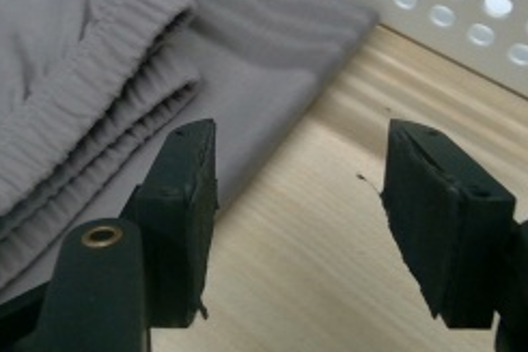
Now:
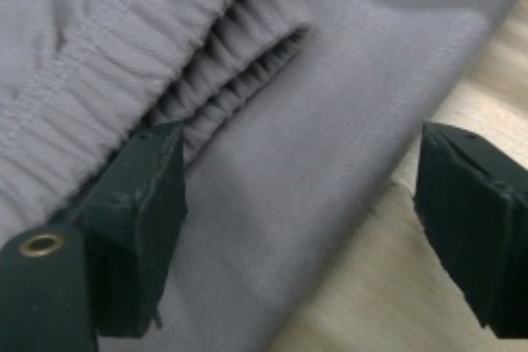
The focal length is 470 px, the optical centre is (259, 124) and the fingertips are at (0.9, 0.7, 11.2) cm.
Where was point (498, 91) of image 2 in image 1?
[332, 124]
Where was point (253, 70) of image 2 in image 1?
[159, 111]
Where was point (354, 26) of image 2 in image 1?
[233, 80]
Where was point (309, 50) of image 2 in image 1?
[201, 96]
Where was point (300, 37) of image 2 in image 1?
[191, 88]
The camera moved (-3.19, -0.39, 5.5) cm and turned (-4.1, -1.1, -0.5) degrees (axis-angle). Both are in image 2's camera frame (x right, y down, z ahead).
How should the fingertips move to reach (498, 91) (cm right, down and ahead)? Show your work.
Same point in image 1: (332, 124)
Lens distortion: small
With the camera's turn undone = (332, 124) rotated by (4.1, 1.1, 0.5) degrees = (342, 91)
Shift in x = 342 - 498 = -156 px
Pixels from centre = 342 - 259 = 83 px
Depth = (focal length · move right - pixels from centre · move ahead) / shift = (470 · (-3.19) - 83 · 5.5) / (-156) = (-1499.3 - 456.5) / (-156) = -1955.8 / (-156) = 12.5 cm
Right of the camera = (x - centre x) · depth / focal length = (498 - 259) · 12.5 / 470 = 6.4 cm
Down from the camera = (y - centre y) · depth / focal length = (91 - 124) · 12.5 / 470 = -0.9 cm
From the fingertips = (right, down, depth) - fingertips = (6.4, -0.9, 12.5) - (0.9, 0.7, 11.2) = (5.5, -1.6, 1.3) cm
If I closed now, would that point be between the fingertips? no
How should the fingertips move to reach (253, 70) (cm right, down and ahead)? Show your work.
Same point in image 1: (159, 111)
Lens distortion: small
With the camera's turn undone = (159, 111) rotated by (4.1, 1.1, 0.5) degrees = (168, 76)
Shift in x = 168 - 253 = -85 px
Pixels from centre = 168 - 259 = -91 px
Depth = (focal length · move right - pixels from centre · move ahead) / shift = (470 · (-3.19) - (-91) · 5.5) / (-85) = (-1499.3 - (-500.5)) / (-85) = -998.8 / (-85) = 11.8 cm
Right of the camera = (x - centre x) · depth / focal length = (253 - 259) · 11.8 / 470 = -0.2 cm
Down from the camera = (y - centre y) · depth / focal length = (70 - 124) · 11.8 / 470 = -1.4 cm
From the fingertips = (right, down, depth) - fingertips = (-0.2, -1.4, 11.8) - (0.9, 0.7, 11.2) = (-1.1, -2.1, 0.6) cm
If I closed now, would that point be between the fingertips? maybe
